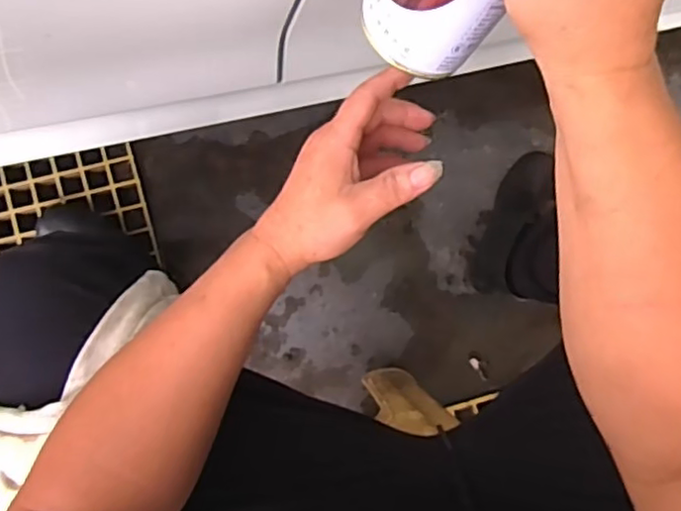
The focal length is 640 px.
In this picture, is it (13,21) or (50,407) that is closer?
(50,407)

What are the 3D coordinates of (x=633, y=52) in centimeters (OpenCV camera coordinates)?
(11.8, -8.2, 26.4)

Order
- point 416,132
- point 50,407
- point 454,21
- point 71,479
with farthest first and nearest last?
point 416,132, point 50,407, point 71,479, point 454,21

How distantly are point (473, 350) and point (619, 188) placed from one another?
74.0 cm

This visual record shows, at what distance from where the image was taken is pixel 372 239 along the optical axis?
1006 millimetres

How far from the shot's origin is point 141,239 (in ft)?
3.030

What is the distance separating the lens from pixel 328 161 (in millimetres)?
402

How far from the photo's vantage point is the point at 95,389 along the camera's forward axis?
0.393m

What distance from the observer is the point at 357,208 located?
397mm

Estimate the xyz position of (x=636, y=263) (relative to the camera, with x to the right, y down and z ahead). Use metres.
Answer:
(0.134, 0.004, 0.297)

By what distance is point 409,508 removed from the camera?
1.510 ft

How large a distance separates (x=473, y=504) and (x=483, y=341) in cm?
55.2

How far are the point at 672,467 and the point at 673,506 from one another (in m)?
0.018

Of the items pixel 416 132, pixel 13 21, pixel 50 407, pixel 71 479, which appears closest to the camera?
pixel 71 479

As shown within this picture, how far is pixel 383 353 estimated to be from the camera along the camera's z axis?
0.995 m

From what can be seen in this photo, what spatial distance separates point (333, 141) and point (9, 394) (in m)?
0.288

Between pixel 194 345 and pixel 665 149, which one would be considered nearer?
pixel 665 149

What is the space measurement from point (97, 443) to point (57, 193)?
2.149 ft

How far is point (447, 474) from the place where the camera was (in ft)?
1.531

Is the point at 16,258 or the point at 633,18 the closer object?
the point at 633,18

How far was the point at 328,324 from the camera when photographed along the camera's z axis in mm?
978

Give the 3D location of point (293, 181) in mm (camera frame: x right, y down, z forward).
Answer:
(-31, -48, 414)

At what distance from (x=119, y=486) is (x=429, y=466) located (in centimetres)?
21.9
